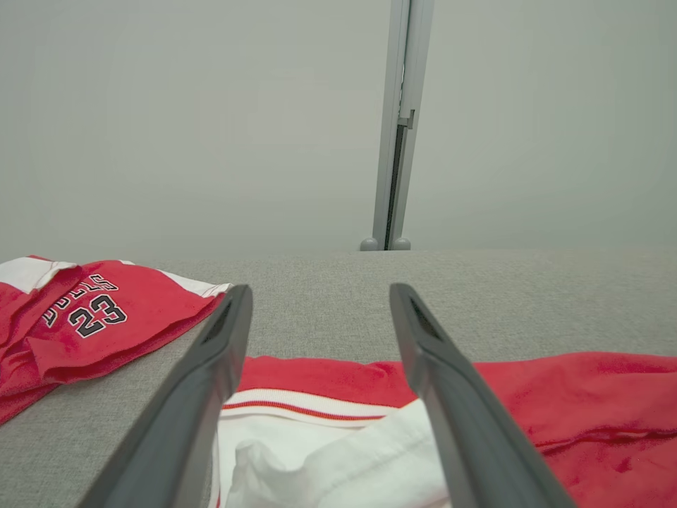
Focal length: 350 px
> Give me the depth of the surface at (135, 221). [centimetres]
71.0 cm
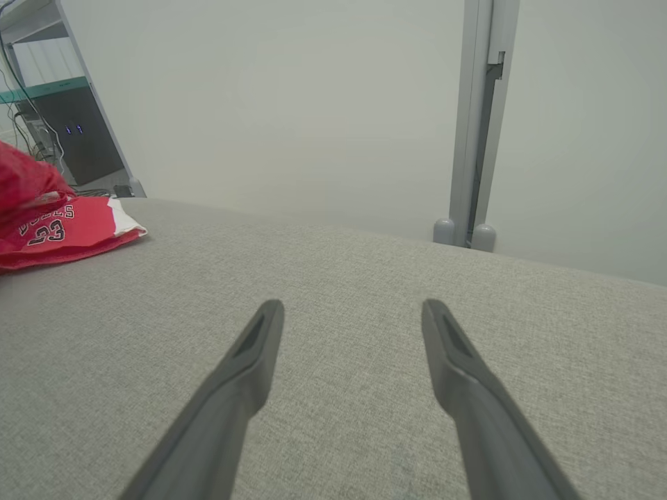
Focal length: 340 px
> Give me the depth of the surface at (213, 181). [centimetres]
93.0 cm
